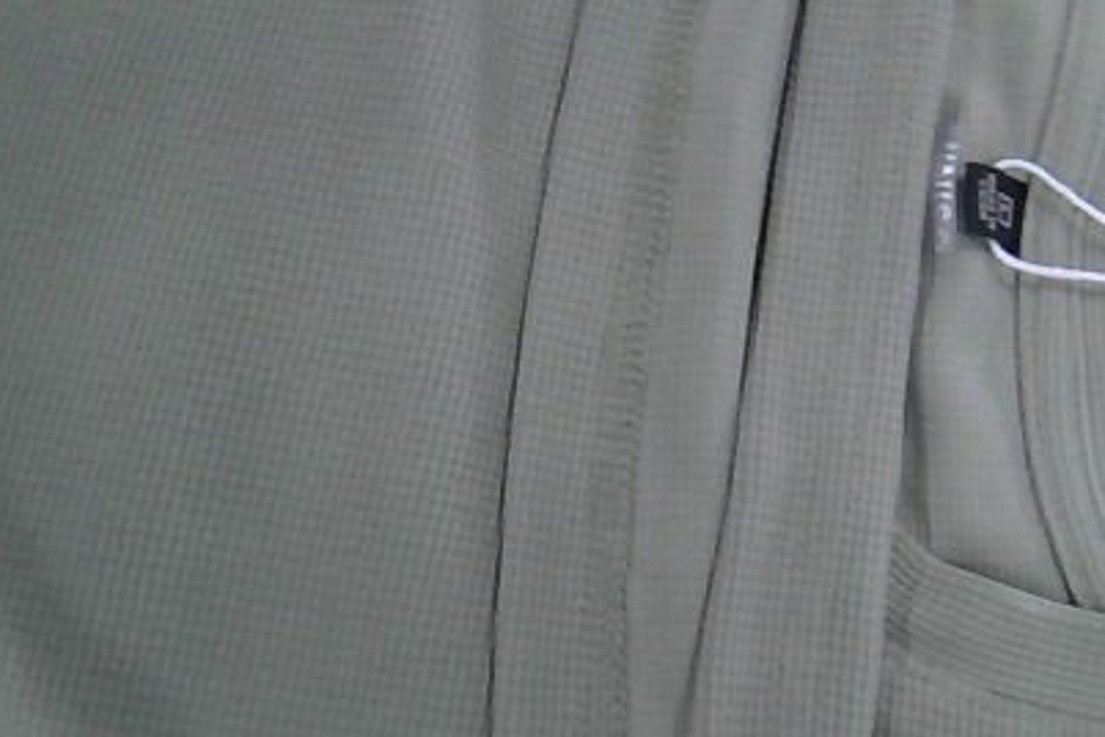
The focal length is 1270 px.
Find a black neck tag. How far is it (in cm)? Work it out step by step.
Pixel: (996, 202)
Edge pixels: (986, 236), (997, 168)
Apparent span = √((997 − 986)² + (236 − 168)²) = 69 px
Actual span ≈ 1.3 cm
Distance from the camera = focal length × actual span / apparent span = 1270 × 1.3 / 69 = 23.9 cm
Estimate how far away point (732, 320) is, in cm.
22.3
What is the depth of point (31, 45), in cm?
22.2
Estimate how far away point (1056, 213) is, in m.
0.24
